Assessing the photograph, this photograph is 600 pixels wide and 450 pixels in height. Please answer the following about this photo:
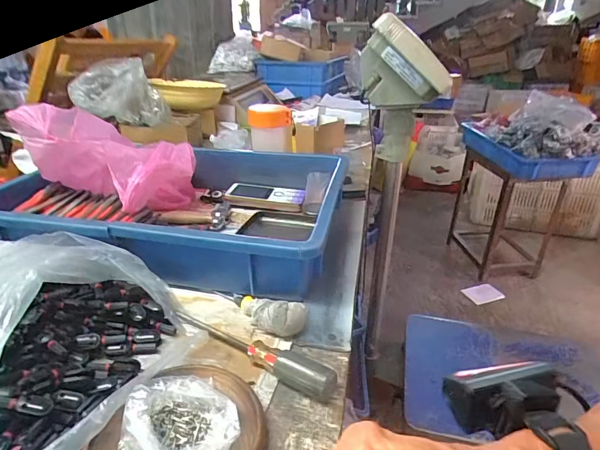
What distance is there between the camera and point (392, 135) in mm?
782

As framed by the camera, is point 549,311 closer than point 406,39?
No

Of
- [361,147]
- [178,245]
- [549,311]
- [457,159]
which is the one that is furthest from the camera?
[457,159]

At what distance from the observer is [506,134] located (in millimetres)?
1382

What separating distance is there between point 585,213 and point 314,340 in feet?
6.171

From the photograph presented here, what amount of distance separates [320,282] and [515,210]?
5.763 ft

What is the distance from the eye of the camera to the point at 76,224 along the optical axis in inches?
16.18

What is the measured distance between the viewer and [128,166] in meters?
0.476

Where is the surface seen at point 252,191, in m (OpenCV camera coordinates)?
(-0.077, -0.055, 0.650)

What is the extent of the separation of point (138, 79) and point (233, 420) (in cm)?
74.1

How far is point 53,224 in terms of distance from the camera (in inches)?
16.40

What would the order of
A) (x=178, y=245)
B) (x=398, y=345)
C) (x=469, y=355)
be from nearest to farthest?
1. (x=178, y=245)
2. (x=469, y=355)
3. (x=398, y=345)

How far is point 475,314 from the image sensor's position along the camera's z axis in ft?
4.696

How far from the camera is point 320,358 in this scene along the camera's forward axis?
354 millimetres

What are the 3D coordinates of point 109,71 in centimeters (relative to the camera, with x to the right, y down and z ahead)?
(-38.9, -31.4, 82.0)

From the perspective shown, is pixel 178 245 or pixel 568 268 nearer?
pixel 178 245

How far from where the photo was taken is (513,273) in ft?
5.154

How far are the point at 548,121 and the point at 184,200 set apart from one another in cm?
117.8

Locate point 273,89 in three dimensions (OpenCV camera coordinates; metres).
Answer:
(-0.100, -0.519, 1.531)

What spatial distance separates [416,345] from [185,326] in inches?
33.61

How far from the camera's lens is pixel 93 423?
0.270 meters

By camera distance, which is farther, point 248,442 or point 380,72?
point 380,72

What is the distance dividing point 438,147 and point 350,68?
0.880m
